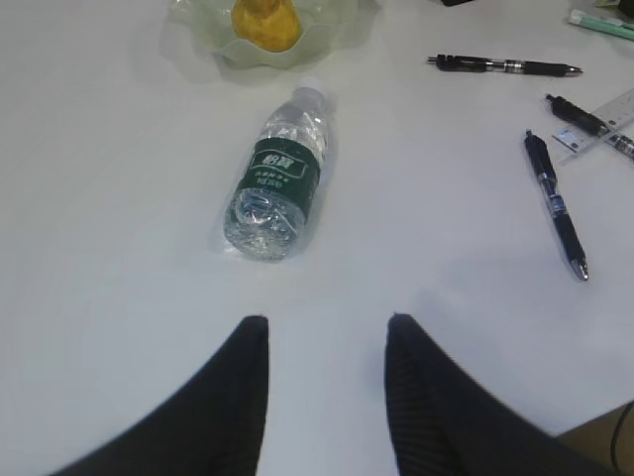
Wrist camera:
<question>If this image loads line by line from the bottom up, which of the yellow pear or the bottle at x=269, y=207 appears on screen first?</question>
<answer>the bottle</answer>
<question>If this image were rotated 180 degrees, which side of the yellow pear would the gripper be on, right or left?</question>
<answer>left</answer>
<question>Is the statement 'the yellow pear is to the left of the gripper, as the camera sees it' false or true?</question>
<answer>true</answer>
